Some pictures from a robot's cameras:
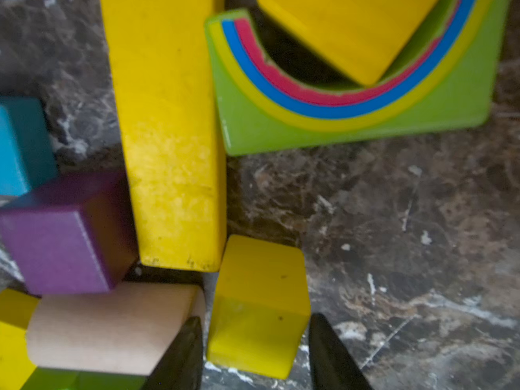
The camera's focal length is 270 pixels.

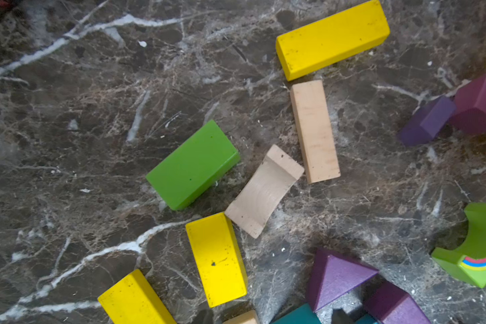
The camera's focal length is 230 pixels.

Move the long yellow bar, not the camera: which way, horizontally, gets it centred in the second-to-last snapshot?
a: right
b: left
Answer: a
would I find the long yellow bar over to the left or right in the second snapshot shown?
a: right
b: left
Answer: a
